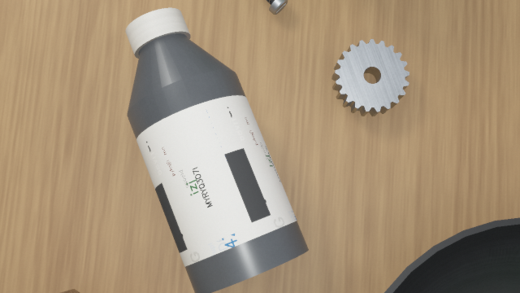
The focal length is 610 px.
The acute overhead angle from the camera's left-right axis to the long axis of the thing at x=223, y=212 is 68 degrees.
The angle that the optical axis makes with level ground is 81 degrees.
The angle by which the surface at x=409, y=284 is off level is 57 degrees.
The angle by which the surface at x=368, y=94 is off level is 0 degrees.
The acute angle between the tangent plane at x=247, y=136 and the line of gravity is 43 degrees.
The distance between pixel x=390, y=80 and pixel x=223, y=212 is 12 cm.
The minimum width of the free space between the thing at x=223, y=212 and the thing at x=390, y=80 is 5 cm.
